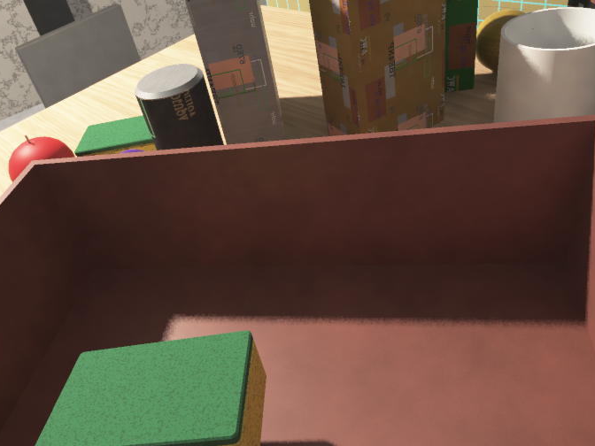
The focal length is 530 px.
> Tell me how far into the scene the mug at <555, 71> sits, measured from the camera.
450 mm
> Report the depth value at the point at <181, 336>.
397 mm
> Estimate the true distance between the mug at <555, 71> and the point at <159, 73>.
344 mm
> Kindly provide the distance between the point at <181, 336> and the point at <58, 39>.
1947 mm
> Estimate the true distance between the point at <196, 327> and the point at <46, 342>.
122 mm
> So how far is the point at <408, 218> from the point at <166, 224>?
190 mm
> Is the point at <408, 218> at less than 310 mm from the camera? Reply YES or NO.
NO
